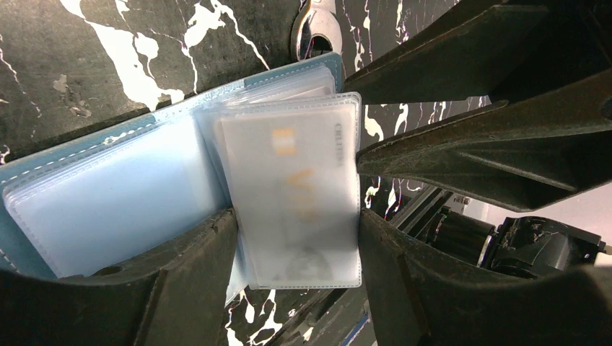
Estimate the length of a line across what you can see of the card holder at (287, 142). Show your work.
Real size ≈ 5.4 cm
Opposite edges: (230, 191), (359, 190)
Size in pixels = √((359 − 230)² + (191 − 190)²) = 129 px
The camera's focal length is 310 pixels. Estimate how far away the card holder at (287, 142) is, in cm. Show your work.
Distance from the camera = focal length × real size / size in pixels = 310 × 5.4 / 129 = 13.0 cm
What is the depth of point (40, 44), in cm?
8.7
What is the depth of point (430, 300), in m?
0.07
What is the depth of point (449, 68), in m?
0.13
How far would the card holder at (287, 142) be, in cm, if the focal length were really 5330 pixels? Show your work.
Distance from the camera = focal length × real size / size in pixels = 5330 × 5.4 / 129 = 223.1 cm
